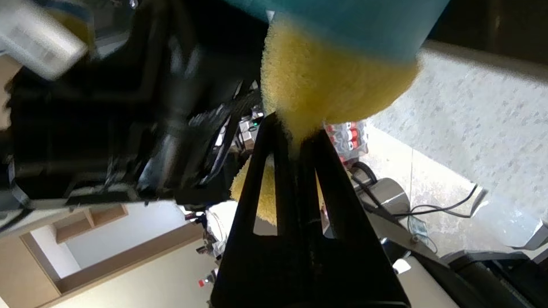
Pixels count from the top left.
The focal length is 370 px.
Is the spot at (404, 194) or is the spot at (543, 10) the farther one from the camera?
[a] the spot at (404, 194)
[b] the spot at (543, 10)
a
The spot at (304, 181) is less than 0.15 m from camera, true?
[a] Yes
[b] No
a
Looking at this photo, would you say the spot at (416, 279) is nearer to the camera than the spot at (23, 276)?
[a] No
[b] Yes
b
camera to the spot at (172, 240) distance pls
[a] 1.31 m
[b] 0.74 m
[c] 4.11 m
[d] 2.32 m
c
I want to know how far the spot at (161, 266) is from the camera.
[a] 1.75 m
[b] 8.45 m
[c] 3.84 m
c
